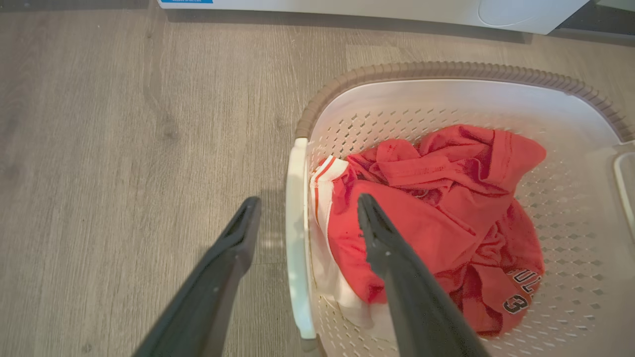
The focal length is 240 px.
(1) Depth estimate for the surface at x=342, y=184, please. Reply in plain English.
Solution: 260 mm or so.
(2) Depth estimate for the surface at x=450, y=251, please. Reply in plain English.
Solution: Somewhere near 244 mm.
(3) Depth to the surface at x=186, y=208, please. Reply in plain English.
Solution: The depth is 290 mm.
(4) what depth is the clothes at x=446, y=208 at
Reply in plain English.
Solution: Maybe 253 mm.
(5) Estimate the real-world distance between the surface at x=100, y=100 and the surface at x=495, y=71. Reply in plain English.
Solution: Somewhere around 453 mm.
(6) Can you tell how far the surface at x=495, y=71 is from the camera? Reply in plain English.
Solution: Approximately 190 mm.
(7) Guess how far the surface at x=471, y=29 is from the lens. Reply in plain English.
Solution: It's 421 mm away.
